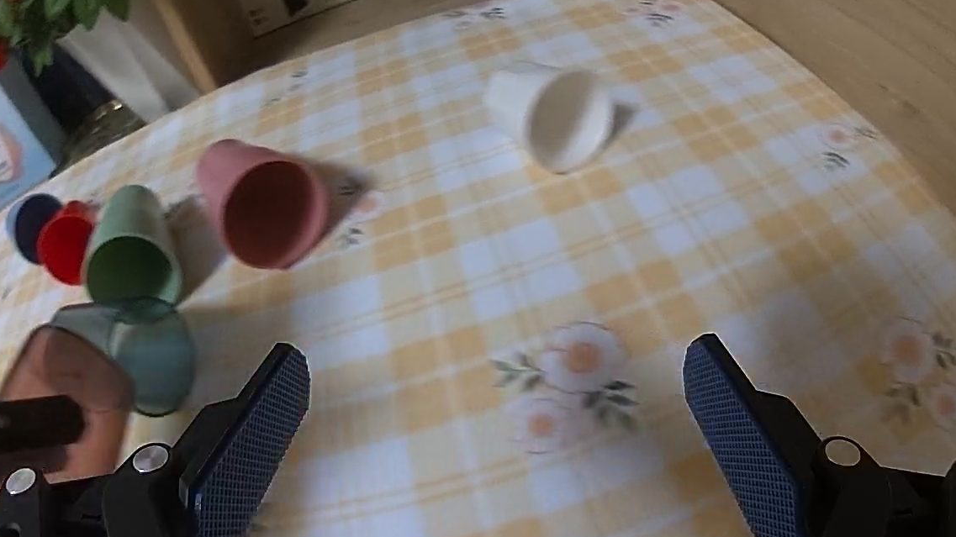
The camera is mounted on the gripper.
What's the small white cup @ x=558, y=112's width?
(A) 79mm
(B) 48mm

(A) 79mm

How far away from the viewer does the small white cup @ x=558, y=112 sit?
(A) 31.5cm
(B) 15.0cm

(A) 31.5cm

